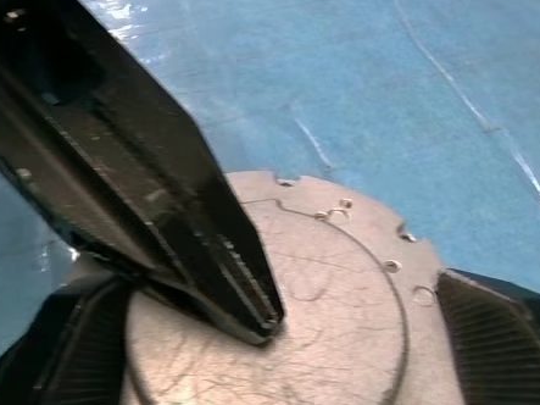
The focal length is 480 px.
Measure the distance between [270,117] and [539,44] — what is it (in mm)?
144

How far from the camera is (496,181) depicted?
193 mm

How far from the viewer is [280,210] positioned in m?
0.10

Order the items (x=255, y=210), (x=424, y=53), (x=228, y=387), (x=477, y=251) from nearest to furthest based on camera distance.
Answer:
1. (x=228, y=387)
2. (x=255, y=210)
3. (x=477, y=251)
4. (x=424, y=53)

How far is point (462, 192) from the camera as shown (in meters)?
0.19

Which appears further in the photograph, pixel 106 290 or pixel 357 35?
pixel 357 35

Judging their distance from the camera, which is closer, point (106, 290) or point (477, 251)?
point (106, 290)

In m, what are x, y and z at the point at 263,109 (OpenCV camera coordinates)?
(-0.003, -0.040, 0.215)

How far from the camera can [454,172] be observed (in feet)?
0.64

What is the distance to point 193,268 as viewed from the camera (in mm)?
75

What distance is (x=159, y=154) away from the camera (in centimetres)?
7.8

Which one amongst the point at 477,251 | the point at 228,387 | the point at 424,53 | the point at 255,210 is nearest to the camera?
the point at 228,387

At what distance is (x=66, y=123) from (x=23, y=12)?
0.03 metres

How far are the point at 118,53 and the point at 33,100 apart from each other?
18 mm

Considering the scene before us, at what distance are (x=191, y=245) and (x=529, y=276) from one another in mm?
135

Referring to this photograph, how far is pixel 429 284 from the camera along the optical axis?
3.92 inches

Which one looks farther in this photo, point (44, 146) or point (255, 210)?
point (255, 210)

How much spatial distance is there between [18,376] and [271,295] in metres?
0.04

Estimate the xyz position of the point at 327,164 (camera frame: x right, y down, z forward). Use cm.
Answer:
(2.2, -1.5, 19.6)

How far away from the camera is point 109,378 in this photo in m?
0.08

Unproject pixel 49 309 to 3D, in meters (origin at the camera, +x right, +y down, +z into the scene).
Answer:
(-0.036, 0.017, 0.075)

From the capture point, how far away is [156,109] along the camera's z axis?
0.08 meters
